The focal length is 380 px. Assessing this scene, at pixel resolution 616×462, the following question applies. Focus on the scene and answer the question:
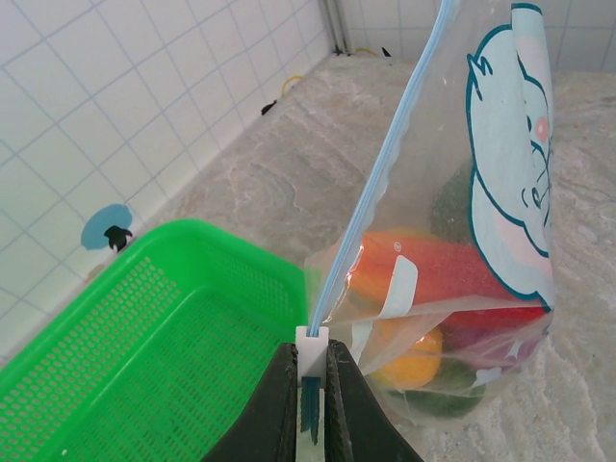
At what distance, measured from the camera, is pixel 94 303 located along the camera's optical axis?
41.3cm

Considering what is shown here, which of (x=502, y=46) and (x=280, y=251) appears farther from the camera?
(x=280, y=251)

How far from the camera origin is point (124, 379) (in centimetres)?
44.0

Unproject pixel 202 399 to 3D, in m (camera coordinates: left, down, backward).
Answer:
(0.110, 0.176, -0.396)

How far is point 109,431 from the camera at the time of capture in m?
0.404

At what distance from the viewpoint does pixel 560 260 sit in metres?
0.382

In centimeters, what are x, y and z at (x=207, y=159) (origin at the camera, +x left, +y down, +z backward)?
(18.9, -14.0, -71.8)

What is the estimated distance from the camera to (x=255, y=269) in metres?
0.382

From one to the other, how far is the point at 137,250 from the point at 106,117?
25.0 cm

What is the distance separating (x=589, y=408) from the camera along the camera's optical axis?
298 mm

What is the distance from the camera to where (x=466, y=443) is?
1.009 ft

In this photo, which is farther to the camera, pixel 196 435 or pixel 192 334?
pixel 192 334

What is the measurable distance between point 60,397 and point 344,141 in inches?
20.05

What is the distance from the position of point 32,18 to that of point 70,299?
0.393m

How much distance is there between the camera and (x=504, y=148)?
0.559 ft

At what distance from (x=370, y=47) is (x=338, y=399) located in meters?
0.910

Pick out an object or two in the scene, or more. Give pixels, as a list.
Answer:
- light-blue zipper (372,192)

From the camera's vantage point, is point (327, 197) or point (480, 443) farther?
point (327, 197)
